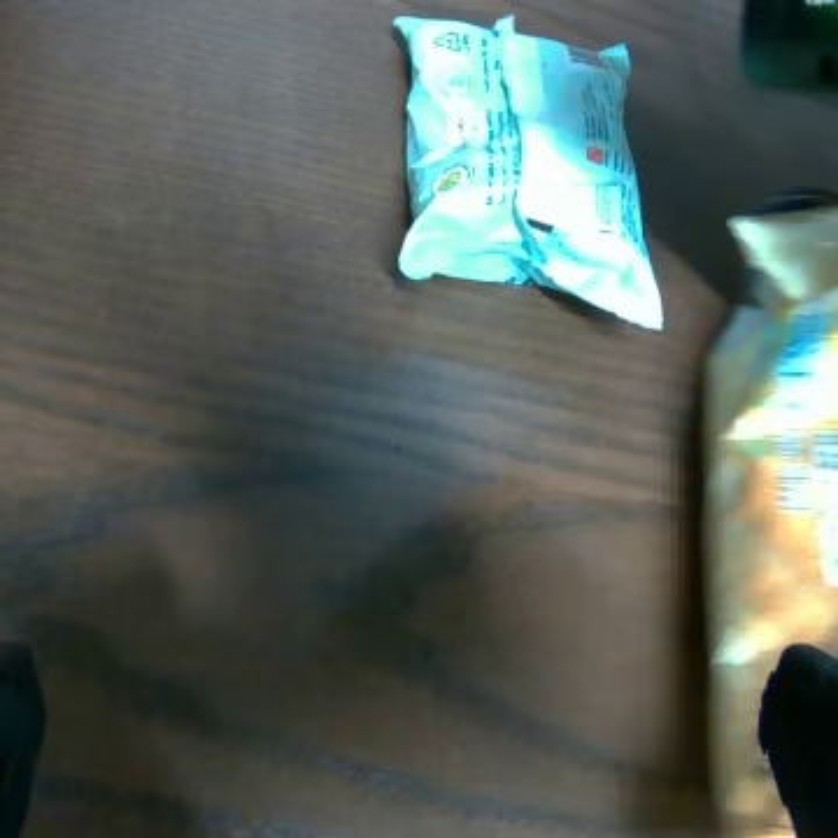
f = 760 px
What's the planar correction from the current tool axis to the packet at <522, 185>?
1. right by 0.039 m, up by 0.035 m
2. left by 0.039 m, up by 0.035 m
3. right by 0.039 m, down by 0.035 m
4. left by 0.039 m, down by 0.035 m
1
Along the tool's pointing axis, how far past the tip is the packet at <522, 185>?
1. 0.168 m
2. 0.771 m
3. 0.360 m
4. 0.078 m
1
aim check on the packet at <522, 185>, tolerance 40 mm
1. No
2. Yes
1
